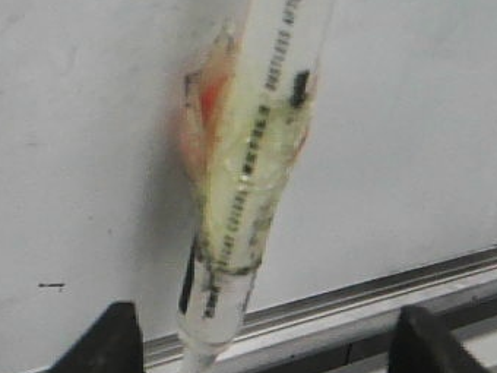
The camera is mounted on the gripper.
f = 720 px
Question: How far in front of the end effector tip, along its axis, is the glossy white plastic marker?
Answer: 2.5cm

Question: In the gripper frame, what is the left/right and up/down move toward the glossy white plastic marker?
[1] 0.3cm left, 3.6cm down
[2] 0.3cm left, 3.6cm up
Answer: 2

